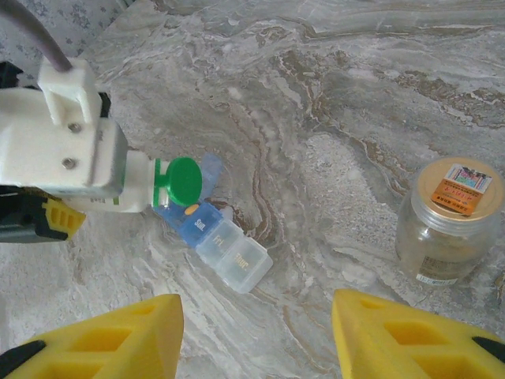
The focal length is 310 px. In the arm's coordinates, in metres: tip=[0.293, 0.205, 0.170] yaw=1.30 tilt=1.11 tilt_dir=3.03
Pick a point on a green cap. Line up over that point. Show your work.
Green cap: pixel (181, 179)
Where the gripper would land: (326, 366)
Gap right in the image: about -0.081 m
Gap up in the image: about 0.124 m
Image right, in the arm's axes = (cos(yaw), sin(yaw)) = (cos(1.30), sin(1.30)) = (0.267, 0.964)
Image up, in the arm's axes = (-sin(yaw), cos(yaw)) = (-0.964, 0.267)
Move = gap right * image right + gap up * image up = -0.081 * (0.267, 0.964) + 0.124 * (-0.964, 0.267) = (-0.141, -0.045) m
Goal = tip + move = (0.293, 0.205) + (-0.141, -0.045) = (0.152, 0.160) m
Distance to move = sqrt((-0.141)^2 + (-0.045)^2) = 0.148 m
Lined up before moving (within 0.02 m)? 0.148 >= 0.02, so no
